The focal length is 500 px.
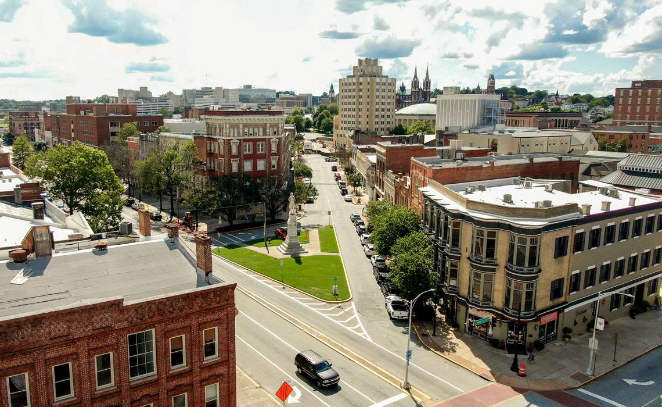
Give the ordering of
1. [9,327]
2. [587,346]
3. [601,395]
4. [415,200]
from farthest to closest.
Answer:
[415,200] > [587,346] > [601,395] > [9,327]

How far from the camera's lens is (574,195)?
4888 cm

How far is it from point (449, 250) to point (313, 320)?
1364 centimetres

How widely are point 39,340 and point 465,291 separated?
3231cm

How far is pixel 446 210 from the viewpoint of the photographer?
4491 cm

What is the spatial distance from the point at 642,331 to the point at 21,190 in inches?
2404

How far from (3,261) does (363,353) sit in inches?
991

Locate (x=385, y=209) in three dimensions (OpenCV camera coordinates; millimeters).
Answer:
(6797, 683, 62000)

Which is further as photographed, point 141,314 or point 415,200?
point 415,200

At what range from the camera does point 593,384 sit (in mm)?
35781

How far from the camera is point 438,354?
39.0 metres

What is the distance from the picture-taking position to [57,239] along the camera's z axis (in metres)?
36.2

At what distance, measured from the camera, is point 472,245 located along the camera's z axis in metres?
41.5

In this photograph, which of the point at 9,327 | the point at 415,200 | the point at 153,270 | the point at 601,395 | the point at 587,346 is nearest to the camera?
the point at 9,327

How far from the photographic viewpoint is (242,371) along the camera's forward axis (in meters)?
35.8

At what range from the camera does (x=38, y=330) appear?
1922 centimetres

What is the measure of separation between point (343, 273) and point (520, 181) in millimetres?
22530

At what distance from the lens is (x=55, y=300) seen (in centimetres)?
2150

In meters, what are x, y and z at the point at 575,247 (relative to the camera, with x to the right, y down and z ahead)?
(20.28, 3.63, 41.47)

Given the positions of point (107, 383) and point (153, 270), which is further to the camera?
point (153, 270)

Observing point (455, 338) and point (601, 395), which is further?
point (455, 338)

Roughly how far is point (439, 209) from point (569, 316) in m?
14.3

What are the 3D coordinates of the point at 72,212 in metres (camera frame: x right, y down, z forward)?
(-34.42, 1.20, 66.75)
